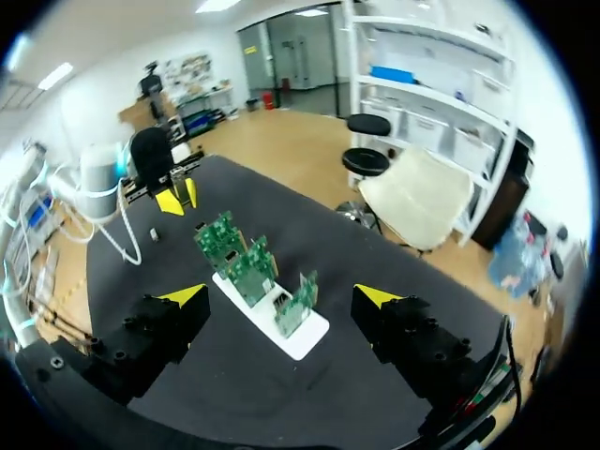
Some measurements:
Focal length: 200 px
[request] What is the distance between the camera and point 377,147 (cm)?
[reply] 132 cm
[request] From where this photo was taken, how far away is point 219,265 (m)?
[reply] 0.30 m
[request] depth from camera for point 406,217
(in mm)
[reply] 934 mm
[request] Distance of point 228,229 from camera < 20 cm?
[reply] no
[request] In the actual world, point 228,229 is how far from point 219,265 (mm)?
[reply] 66 mm
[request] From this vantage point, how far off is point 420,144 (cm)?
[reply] 103 cm
